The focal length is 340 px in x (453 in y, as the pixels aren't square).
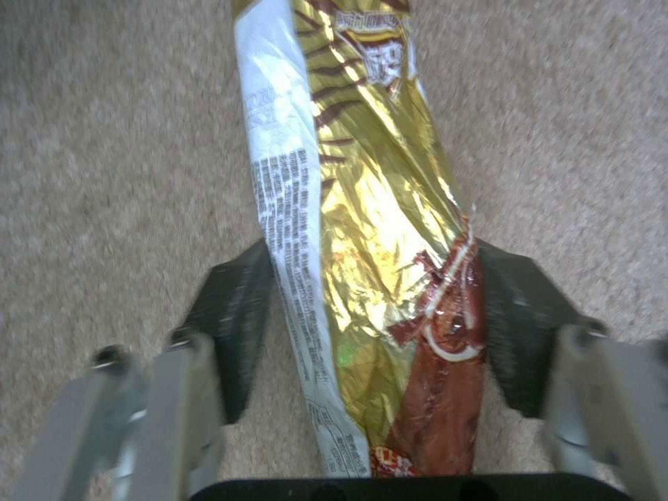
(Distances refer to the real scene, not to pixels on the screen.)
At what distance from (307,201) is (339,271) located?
19mm

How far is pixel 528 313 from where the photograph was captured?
0.083 m

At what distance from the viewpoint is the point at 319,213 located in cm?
10.1

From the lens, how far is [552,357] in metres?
0.080

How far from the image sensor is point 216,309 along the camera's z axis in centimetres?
8.7

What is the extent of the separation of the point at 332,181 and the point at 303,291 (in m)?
0.026

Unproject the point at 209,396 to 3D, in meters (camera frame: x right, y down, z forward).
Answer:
(-0.029, 0.025, 0.078)

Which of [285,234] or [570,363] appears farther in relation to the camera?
[285,234]

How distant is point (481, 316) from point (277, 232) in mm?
65

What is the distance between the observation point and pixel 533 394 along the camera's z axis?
3.38 inches

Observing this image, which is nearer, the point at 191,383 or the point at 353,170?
the point at 191,383

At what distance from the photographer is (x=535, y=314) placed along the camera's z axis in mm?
82

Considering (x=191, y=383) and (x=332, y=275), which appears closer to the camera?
(x=191, y=383)

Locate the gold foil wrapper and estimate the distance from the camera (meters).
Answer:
(376, 230), 0.098 meters

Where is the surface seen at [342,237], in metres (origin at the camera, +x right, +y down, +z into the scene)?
(0.002, -0.004, 0.099)

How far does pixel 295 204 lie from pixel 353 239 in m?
0.020

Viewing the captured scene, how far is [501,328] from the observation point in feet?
0.306

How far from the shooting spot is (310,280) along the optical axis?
0.330 ft
